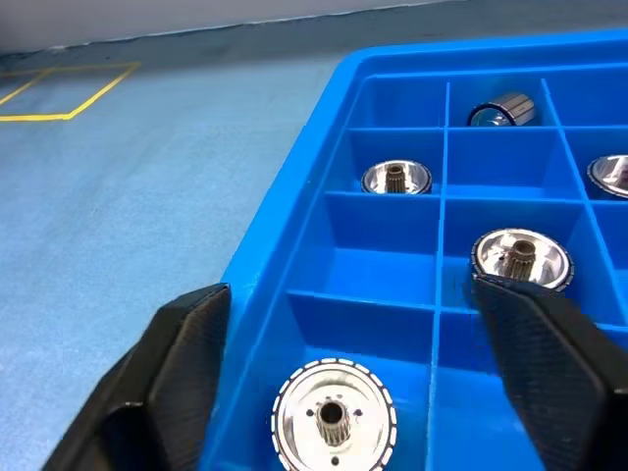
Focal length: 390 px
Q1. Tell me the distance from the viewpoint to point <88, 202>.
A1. 41.7cm

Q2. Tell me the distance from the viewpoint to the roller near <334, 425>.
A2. 12.3cm

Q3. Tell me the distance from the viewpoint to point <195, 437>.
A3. 7.3cm

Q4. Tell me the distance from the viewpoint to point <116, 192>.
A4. 42.1cm

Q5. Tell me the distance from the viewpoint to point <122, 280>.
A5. 32.5cm

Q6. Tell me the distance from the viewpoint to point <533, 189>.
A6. 22.2cm

